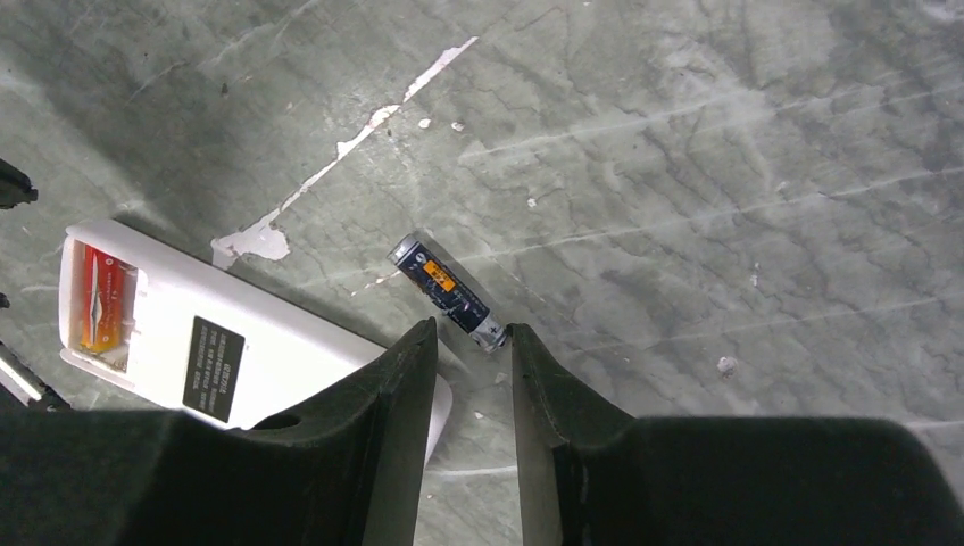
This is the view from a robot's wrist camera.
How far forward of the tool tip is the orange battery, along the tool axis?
Still 7 mm.
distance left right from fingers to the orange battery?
Best guess: 125 mm left.
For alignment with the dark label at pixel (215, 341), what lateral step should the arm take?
Looks like 79 mm left.
